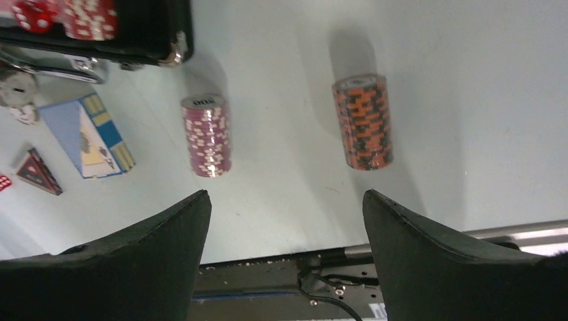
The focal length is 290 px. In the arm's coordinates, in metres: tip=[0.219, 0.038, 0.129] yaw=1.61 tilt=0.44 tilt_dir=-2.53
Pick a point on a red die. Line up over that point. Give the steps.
Red die: pixel (32, 13)
Going straight down, the gripper lands at: (321, 112)
Gap right in the picture ≈ -0.229 m
Gap up in the picture ≈ 0.083 m
Picture right, in the arm's axes = (cos(yaw), sin(yaw)) = (cos(1.61), sin(1.61)) = (-0.039, 0.999)
Picture up, in the arm's axes = (-sin(yaw), cos(yaw)) = (-0.999, -0.039)
Move = gap right × picture right + gap up × picture up = -0.229 × (-0.039, 0.999) + 0.083 × (-0.999, -0.039) = (-0.074, -0.232) m
Target = tip + move = (0.219, 0.038) + (-0.074, -0.232) = (0.145, -0.194) m
Length of the move = √((-0.074)² + (-0.232)²) = 0.244 m
Lined up to begin with (within 0.02 m)? 0.244 ≥ 0.02, so no
